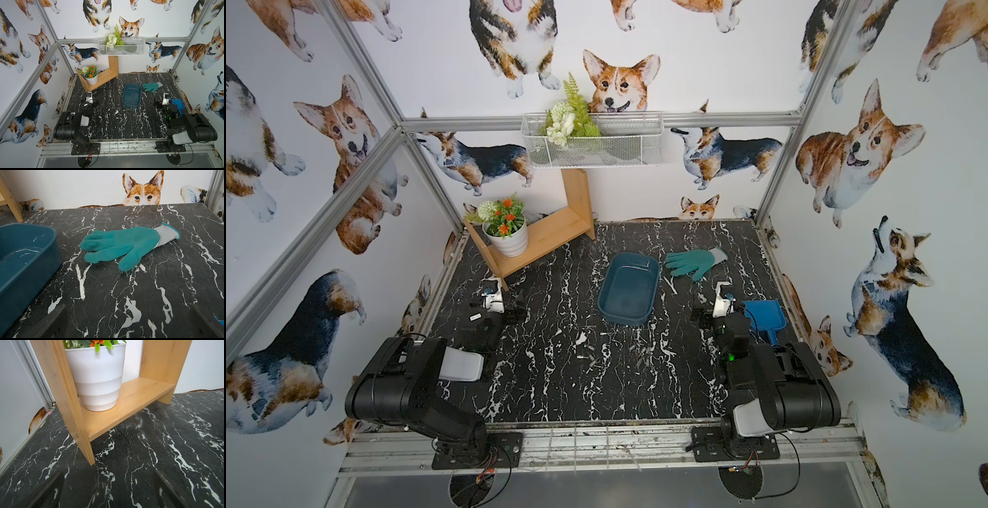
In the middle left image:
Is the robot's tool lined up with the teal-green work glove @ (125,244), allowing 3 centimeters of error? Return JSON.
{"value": false}
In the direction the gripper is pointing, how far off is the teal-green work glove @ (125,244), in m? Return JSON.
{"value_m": 0.184}
